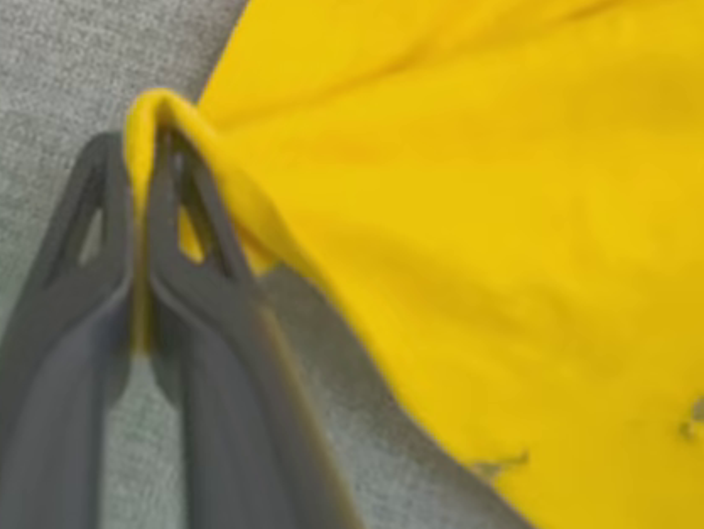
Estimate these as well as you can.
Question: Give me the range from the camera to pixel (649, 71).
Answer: 5.9 inches.

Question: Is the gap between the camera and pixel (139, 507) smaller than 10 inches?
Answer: Yes.

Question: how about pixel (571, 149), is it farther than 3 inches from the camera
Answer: Yes.

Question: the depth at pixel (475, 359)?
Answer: 5.5 inches.

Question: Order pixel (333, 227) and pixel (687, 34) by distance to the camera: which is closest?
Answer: Pixel (333, 227).

